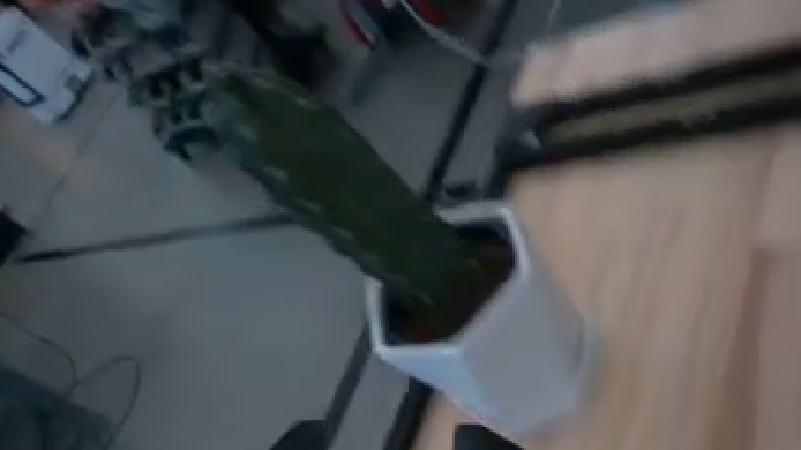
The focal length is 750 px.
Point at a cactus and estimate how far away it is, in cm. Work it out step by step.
Location: (287, 139)
Opposite edges: (310, 228), (378, 155)
Apparent size = √((378 - 310)² + (228 - 155)²) = 100 px
Real size ≈ 6.1 cm
Distance from the camera = focal length × real size / apparent size = 750 × 6.1 / 100 = 45.8 cm
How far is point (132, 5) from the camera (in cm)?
300.1
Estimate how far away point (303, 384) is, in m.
2.30
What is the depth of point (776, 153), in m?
0.58
